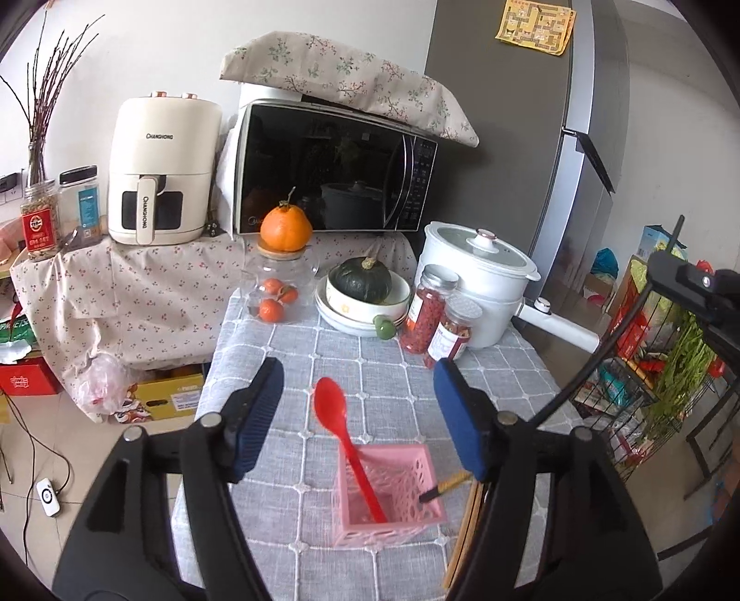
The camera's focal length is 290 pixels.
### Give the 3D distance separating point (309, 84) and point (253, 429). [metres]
0.49m

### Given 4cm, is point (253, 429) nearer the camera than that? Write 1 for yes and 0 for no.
0

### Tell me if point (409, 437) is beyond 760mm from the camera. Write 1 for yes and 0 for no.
0

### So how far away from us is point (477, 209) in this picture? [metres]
0.74m

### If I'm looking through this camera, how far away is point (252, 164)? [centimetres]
43cm

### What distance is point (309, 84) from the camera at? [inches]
15in

